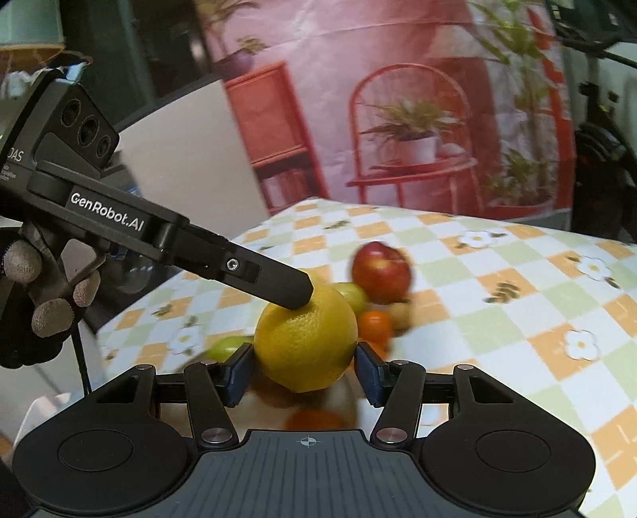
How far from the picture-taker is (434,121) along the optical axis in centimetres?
77.1

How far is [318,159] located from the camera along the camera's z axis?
34.00 inches

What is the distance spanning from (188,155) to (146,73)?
0.552 m

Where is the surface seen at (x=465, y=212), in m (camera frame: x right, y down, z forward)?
(0.560, -0.230, 0.915)

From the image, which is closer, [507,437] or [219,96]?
[507,437]

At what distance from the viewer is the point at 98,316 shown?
873mm

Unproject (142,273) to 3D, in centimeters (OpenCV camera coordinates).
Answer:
(-72.7, -2.0, 119.1)

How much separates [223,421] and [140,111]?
1572 millimetres

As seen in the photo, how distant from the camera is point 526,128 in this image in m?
0.723

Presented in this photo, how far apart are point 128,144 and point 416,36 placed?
4.159 feet

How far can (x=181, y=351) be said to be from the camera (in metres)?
0.343

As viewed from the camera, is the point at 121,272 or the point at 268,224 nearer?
the point at 268,224

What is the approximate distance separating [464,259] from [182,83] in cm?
139.2

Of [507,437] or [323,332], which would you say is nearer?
[507,437]

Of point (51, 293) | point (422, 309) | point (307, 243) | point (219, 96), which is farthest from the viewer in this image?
point (219, 96)

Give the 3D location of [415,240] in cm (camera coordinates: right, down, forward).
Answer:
(16.2, -5.6, 41.3)

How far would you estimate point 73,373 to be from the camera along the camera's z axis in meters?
0.747

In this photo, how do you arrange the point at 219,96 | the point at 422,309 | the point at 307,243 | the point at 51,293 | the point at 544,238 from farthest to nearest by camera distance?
the point at 219,96
the point at 307,243
the point at 544,238
the point at 422,309
the point at 51,293

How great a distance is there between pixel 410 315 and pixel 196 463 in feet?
0.836

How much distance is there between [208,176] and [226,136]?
7.76 inches

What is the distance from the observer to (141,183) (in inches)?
47.53

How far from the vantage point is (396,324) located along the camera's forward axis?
267mm

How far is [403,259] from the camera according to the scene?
298 millimetres
